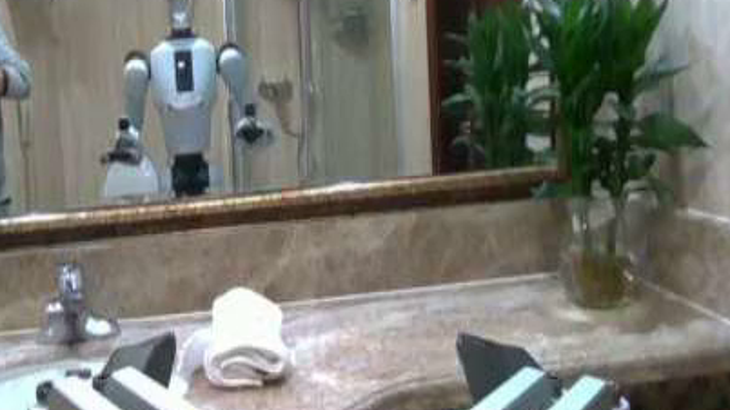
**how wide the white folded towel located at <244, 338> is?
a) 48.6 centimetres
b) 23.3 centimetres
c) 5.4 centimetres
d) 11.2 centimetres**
d)

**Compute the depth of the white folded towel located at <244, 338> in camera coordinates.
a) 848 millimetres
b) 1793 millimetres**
a)

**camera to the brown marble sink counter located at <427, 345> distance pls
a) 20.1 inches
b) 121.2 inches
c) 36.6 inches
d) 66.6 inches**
c)

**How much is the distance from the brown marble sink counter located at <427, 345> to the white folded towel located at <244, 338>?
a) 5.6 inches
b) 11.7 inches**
b)

